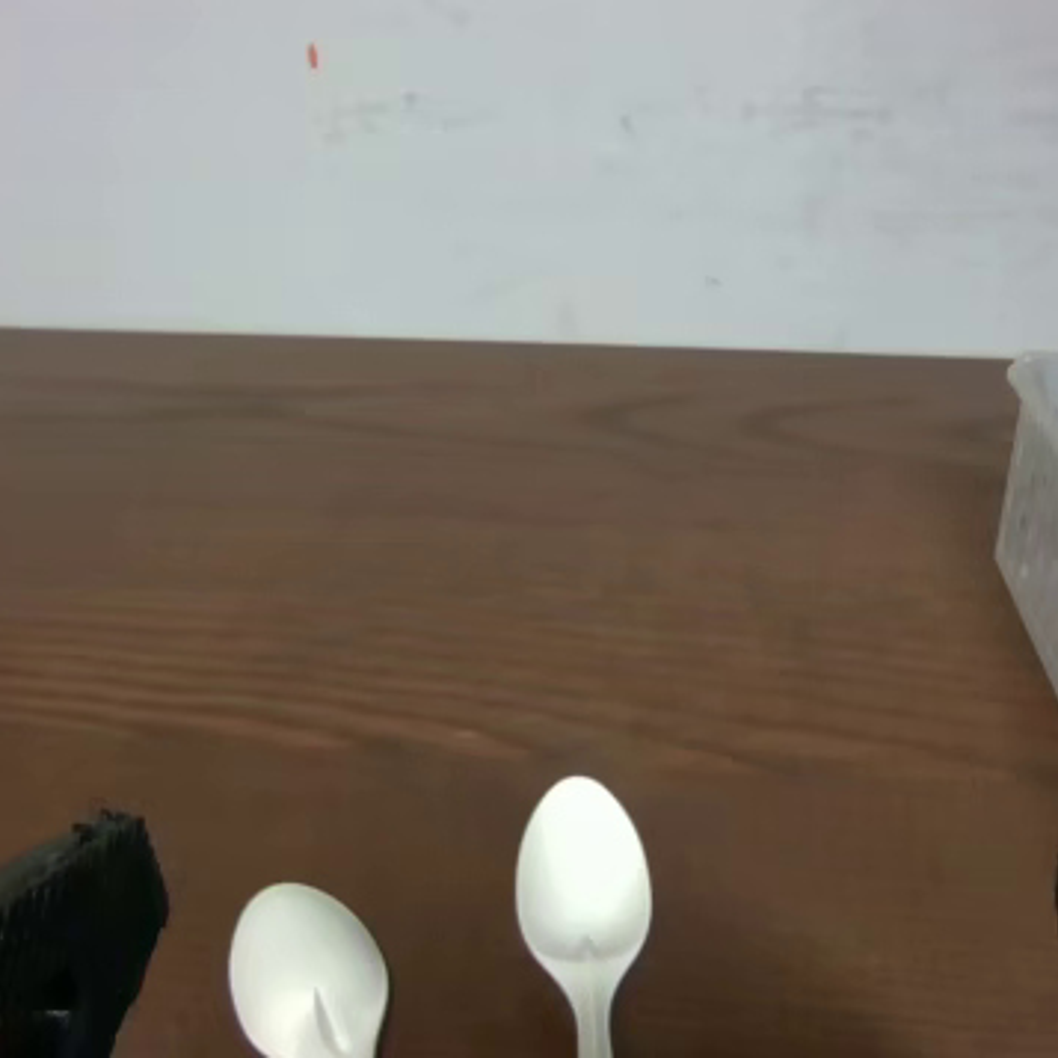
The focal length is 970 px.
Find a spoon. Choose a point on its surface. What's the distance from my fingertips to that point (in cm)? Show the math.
Where the fingertips would meet: at (588, 867), depth ≈ 9.5 cm
Spoon: at (579, 854), depth ≈ 27.2 cm
Forward = object depth - fingertip depth = 27.2 - 9.5 = 17.7 cm
Right of the fingertips ≈ -0.4 cm
Down from the fingertips ≈ 5.9 cm
Total distance = √(forward² + right² + down²) = √(17.7² + (-0.4)² + 5.9²) = 18.7 cm
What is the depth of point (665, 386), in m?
0.559
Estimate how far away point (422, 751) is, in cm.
32.1
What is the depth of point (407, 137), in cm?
52.8
